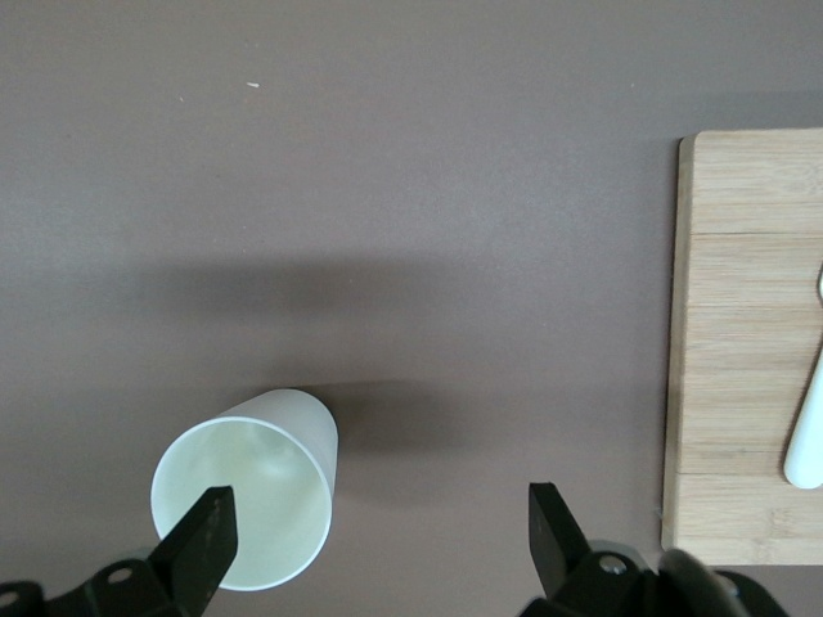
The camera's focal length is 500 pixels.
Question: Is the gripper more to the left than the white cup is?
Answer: no

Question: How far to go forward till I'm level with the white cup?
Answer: 11.8 cm

